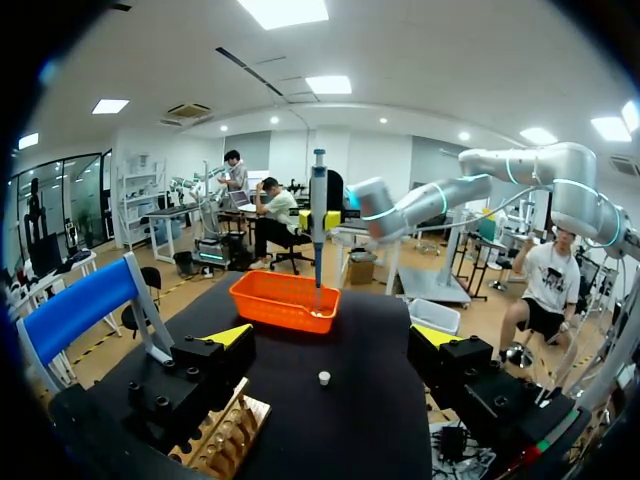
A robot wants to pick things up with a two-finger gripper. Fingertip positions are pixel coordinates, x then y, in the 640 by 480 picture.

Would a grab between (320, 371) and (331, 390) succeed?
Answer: Yes

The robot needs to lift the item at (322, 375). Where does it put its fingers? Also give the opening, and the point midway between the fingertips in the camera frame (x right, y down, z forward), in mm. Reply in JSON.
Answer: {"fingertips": [[314, 380], [334, 381]], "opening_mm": 41, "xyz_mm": [-11, 266, 371]}

